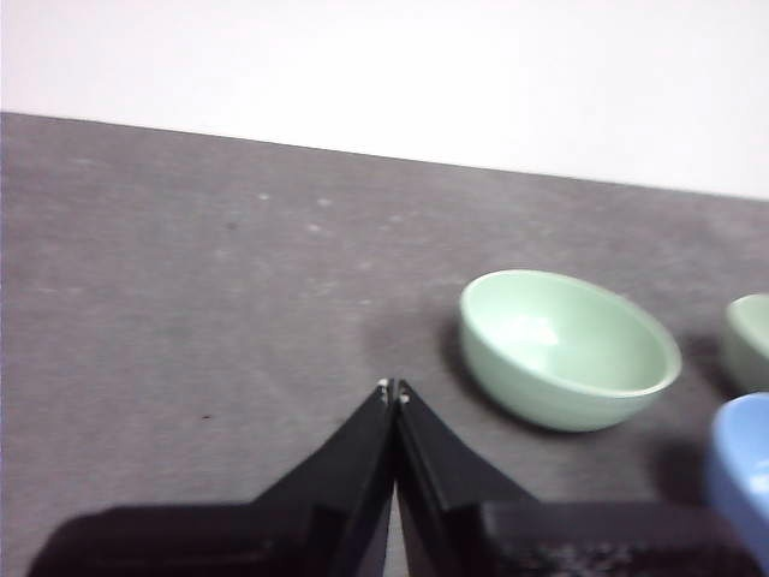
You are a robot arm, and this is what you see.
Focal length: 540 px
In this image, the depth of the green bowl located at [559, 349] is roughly 411 millimeters.
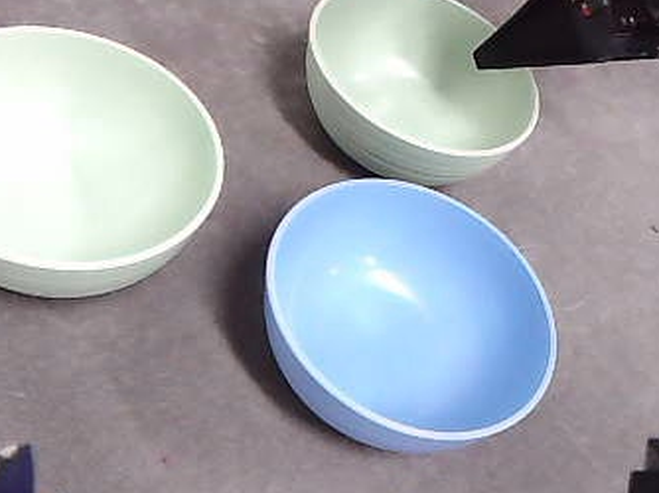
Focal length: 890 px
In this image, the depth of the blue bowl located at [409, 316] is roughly 450 millimeters.
